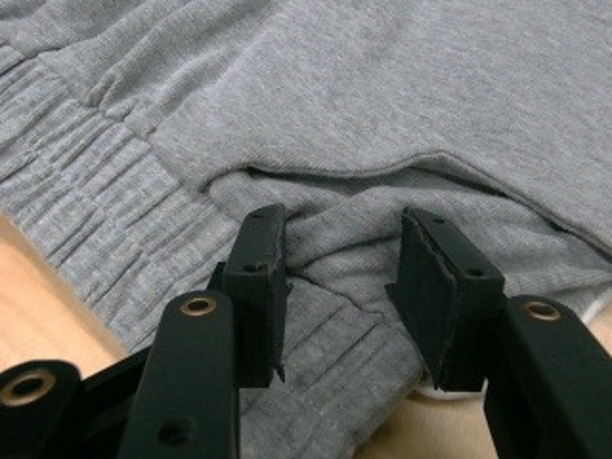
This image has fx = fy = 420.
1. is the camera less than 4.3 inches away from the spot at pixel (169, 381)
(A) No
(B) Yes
(B)
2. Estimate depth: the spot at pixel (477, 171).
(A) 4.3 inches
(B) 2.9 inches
(A)
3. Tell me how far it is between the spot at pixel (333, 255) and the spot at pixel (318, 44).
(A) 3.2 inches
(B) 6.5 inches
(A)
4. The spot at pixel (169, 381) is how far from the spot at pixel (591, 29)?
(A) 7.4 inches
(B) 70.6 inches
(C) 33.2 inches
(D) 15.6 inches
(A)
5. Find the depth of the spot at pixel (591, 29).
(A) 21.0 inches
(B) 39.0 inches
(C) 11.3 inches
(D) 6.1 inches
(D)
